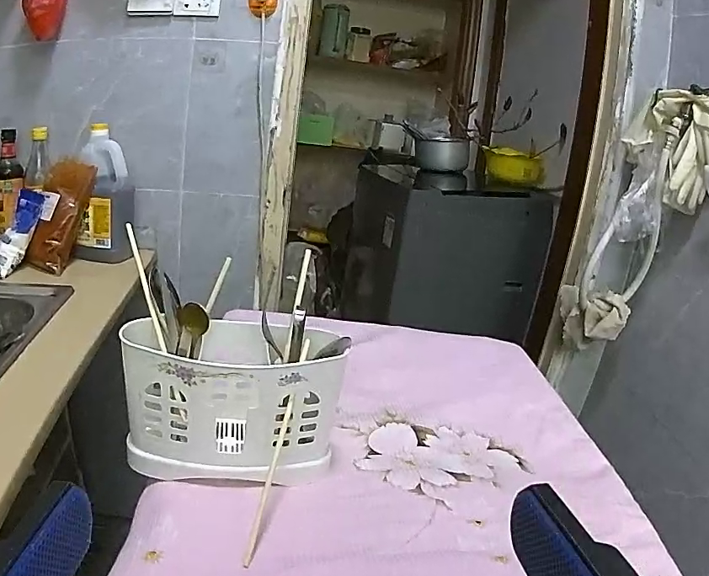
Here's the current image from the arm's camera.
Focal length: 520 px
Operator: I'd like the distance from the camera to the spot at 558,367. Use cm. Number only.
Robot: 120.8
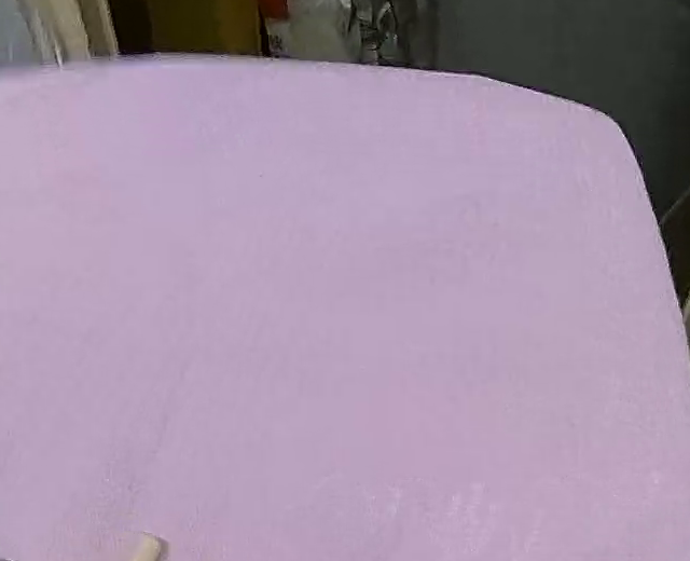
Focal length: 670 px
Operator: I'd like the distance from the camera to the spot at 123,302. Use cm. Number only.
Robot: 18.1
